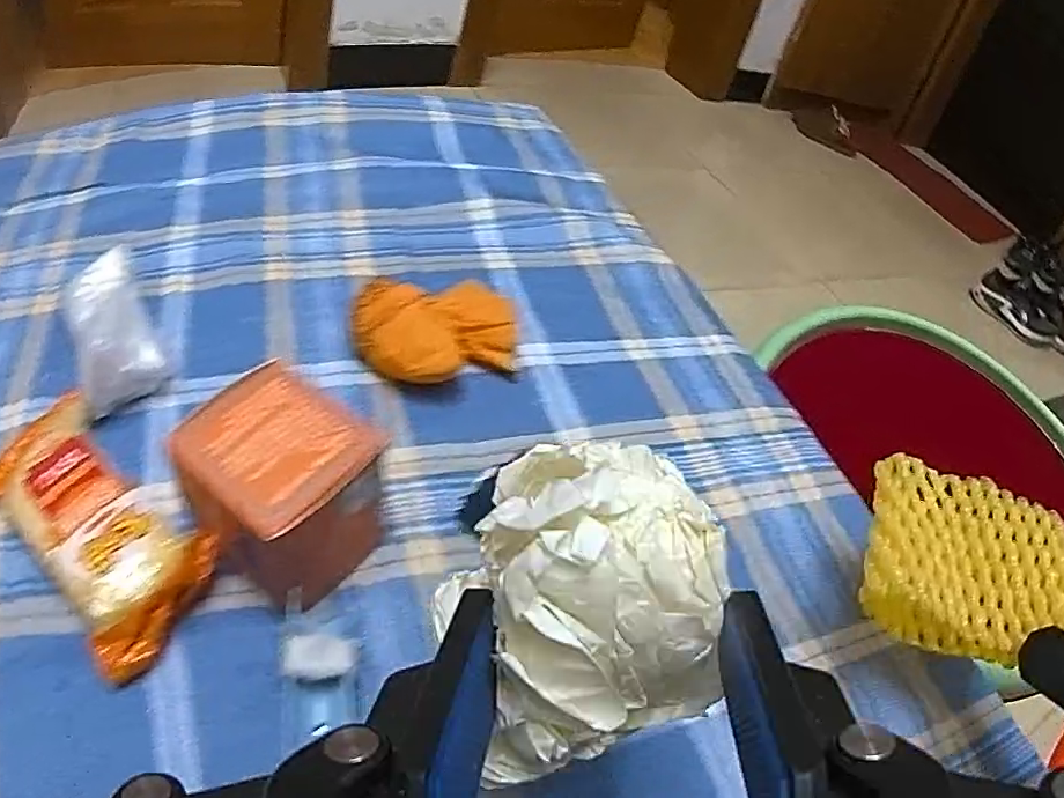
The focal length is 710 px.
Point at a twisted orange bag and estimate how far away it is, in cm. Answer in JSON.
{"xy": [425, 333], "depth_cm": 25.0}
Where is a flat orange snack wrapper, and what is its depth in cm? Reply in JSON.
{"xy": [90, 541], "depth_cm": 15.7}
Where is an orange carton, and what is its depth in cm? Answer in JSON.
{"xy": [283, 474], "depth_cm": 16.8}
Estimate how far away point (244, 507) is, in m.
0.159
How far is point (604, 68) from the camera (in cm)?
217.6
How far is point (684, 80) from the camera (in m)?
2.299
